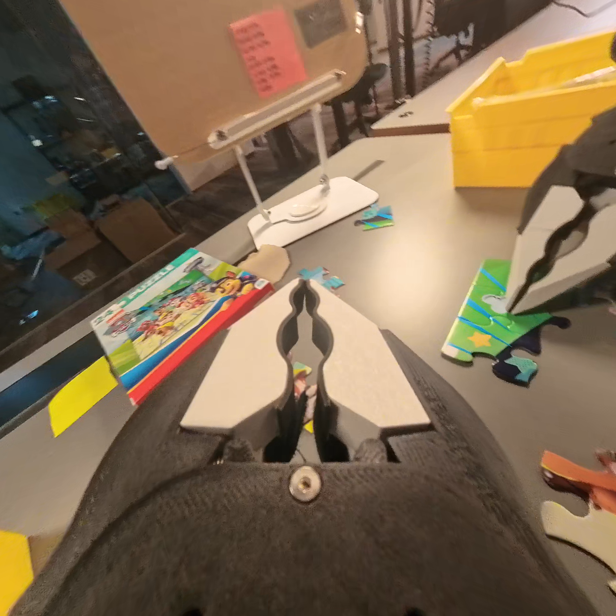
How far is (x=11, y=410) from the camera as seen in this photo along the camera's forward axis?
35.2 cm

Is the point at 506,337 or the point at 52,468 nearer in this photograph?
the point at 506,337

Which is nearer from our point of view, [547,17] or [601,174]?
[601,174]

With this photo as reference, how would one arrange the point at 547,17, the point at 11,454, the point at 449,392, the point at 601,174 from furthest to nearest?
the point at 547,17 → the point at 11,454 → the point at 601,174 → the point at 449,392

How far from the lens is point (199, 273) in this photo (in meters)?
0.366

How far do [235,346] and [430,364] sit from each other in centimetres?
18.6

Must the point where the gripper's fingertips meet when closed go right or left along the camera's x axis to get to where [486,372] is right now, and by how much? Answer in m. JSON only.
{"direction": "right", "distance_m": 0.138}

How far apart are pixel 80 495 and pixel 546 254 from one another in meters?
0.449

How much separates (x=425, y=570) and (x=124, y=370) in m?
0.317

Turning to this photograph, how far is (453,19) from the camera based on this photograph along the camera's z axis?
2.993 metres

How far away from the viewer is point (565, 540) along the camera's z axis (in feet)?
0.437

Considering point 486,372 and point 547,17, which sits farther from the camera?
point 547,17

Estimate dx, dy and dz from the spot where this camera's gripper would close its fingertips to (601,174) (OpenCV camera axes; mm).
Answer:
(207, -79, 30)

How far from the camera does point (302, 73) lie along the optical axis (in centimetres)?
36.5

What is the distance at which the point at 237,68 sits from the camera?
0.336 metres

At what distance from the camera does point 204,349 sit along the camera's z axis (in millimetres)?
87

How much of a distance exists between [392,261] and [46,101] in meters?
4.789

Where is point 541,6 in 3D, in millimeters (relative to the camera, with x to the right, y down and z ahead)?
(1233, -1591, 1366)

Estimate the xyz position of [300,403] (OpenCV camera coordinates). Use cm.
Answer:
(-0.7, 8.5, 22.9)

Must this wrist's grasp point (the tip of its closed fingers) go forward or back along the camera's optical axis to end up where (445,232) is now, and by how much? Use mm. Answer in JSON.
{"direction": "forward", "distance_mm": 173}

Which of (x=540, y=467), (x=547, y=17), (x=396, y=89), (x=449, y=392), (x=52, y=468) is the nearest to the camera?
(x=449, y=392)

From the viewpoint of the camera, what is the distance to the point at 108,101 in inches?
119.24

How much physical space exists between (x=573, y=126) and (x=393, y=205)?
200mm

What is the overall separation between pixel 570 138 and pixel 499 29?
12.884 feet

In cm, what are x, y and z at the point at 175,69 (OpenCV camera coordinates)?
(-16.1, -29.0, 31.5)

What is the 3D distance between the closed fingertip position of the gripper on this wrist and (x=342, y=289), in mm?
167

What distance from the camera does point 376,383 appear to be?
7.6 centimetres
